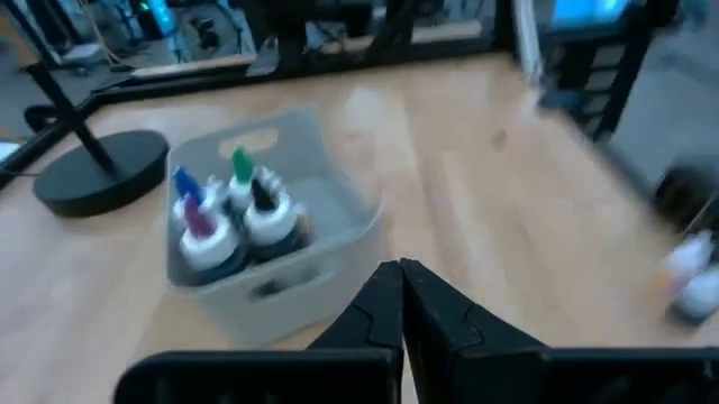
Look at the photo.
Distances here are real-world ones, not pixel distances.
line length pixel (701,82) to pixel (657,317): 2.186m.
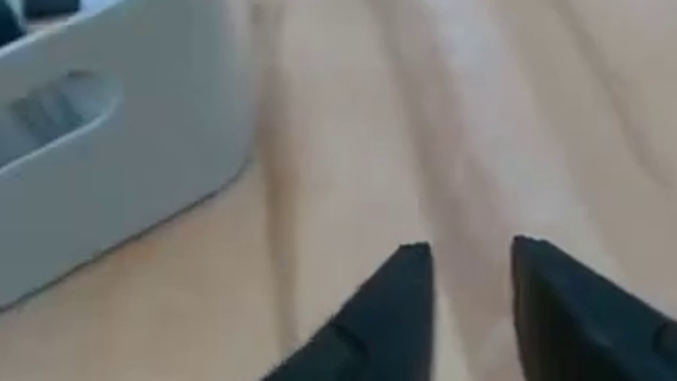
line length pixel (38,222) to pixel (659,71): 0.200m.
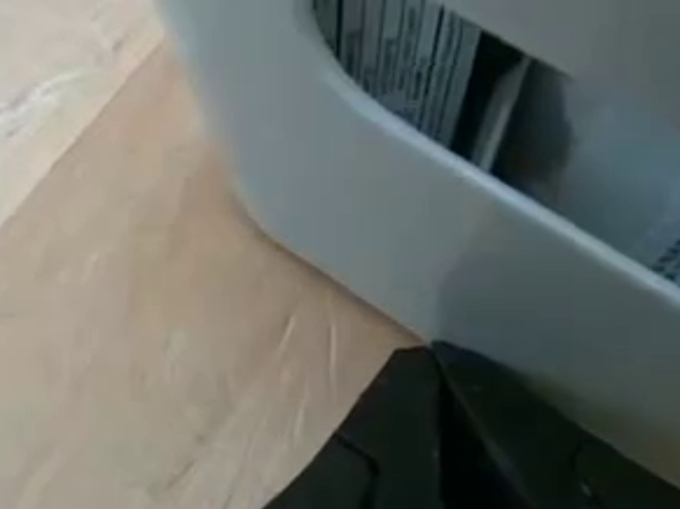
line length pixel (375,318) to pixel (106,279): 0.042m.
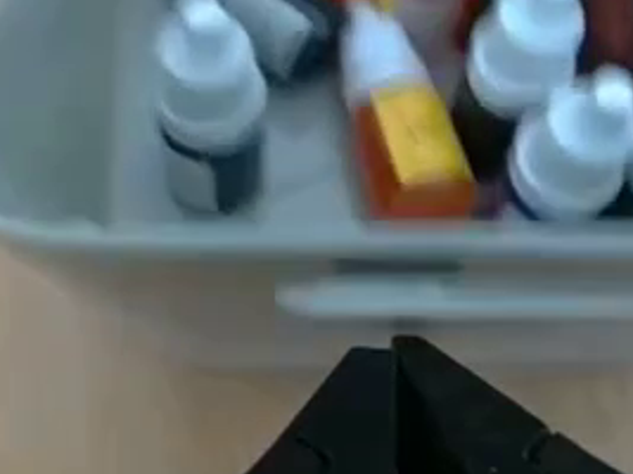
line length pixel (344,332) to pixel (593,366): 0.055m.
